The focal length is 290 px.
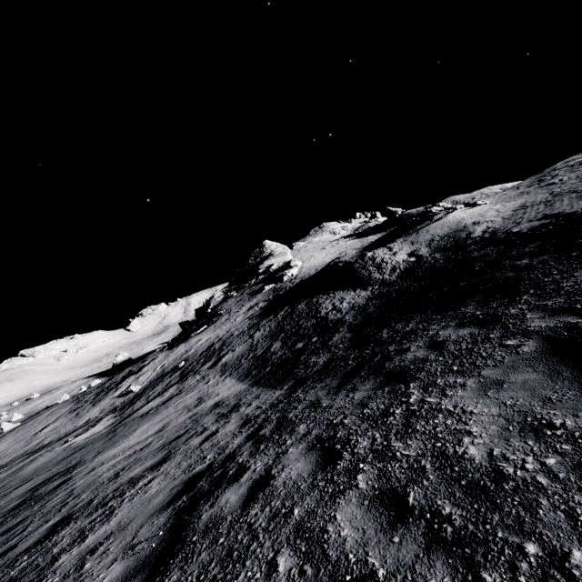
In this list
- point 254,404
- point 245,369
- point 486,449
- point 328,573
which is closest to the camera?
point 328,573

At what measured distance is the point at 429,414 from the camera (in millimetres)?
3520

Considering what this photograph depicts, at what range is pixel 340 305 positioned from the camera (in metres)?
17.5

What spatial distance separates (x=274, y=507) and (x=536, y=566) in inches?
93.9

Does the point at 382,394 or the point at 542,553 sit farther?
the point at 382,394

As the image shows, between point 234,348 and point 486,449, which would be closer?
point 486,449

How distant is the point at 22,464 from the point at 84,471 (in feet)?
39.5

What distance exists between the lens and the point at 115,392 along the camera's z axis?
2709cm

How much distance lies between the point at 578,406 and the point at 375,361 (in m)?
4.41

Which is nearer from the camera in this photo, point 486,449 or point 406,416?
point 486,449

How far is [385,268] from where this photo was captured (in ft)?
64.5

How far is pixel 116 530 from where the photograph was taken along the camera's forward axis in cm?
448

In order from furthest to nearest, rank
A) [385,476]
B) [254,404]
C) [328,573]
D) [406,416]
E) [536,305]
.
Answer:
[254,404] → [536,305] → [406,416] → [385,476] → [328,573]

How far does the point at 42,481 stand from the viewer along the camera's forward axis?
10336mm

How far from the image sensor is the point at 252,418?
24.4 feet

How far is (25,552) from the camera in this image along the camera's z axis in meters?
5.11

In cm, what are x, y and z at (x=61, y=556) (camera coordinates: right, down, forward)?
(-346, 401, 439)

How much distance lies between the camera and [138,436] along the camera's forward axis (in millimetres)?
11000

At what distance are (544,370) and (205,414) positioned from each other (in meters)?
9.88

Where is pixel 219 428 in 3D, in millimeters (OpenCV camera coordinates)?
(-1914, 3693, 7801)

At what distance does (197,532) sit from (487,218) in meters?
21.6

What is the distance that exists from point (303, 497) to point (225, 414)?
6.69 meters

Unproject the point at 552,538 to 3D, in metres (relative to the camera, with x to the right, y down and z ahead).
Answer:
(1.48, 1.41, 1.65)
